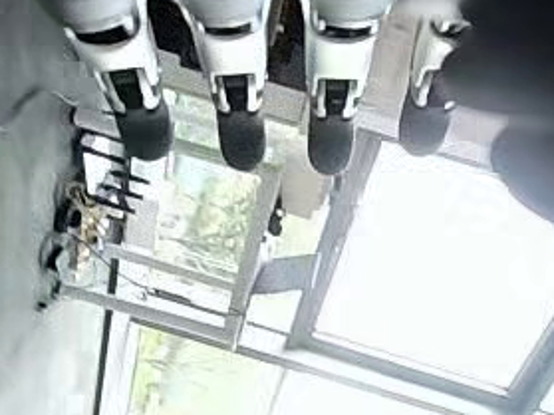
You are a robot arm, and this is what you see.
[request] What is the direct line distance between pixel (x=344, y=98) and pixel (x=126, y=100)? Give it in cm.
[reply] 5.5 centimeters
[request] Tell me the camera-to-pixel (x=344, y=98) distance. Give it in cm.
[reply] 16.6 centimeters
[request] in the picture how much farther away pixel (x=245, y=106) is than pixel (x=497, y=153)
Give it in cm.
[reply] 9.4 centimeters
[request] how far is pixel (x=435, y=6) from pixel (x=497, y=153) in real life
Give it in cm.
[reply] 1.9 centimeters
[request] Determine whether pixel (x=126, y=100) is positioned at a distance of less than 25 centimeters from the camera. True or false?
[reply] True
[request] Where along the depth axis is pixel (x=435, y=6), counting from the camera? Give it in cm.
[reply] 7.5 centimeters
